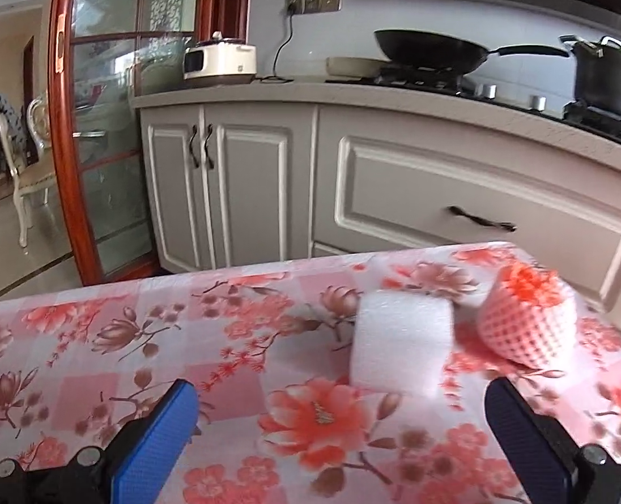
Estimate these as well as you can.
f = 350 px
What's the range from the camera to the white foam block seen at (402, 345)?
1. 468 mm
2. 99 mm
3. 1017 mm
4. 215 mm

4

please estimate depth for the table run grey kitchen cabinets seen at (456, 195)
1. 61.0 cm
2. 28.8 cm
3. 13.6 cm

1

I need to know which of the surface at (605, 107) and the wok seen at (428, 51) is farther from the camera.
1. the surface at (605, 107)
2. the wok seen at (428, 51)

2

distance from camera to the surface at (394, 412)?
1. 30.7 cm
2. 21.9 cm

2

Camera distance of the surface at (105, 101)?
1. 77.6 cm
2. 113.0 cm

2

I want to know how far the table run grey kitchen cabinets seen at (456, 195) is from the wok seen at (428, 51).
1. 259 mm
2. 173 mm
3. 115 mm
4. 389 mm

4

